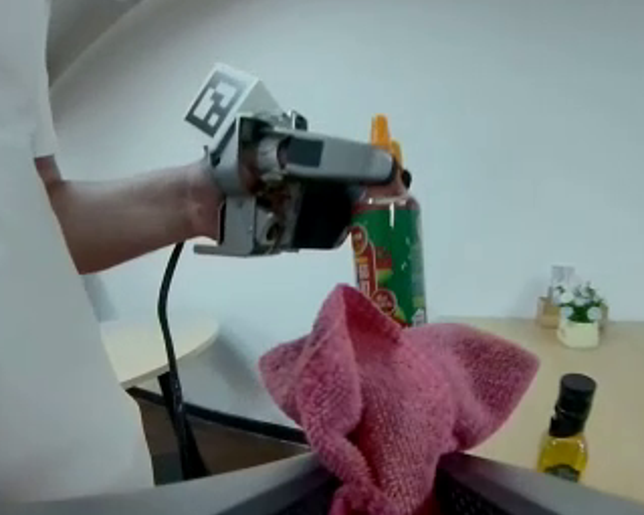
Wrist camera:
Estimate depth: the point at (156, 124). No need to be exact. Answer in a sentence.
Looking through the camera, the point at (156, 124) is about 166 cm away.

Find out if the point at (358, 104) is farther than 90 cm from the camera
yes

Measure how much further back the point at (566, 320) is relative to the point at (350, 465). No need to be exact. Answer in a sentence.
The point at (566, 320) is more remote from the camera than the point at (350, 465) by 59 cm.

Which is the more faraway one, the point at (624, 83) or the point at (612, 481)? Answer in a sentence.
Of the point at (624, 83) and the point at (612, 481), the one sitting further away is the point at (624, 83).

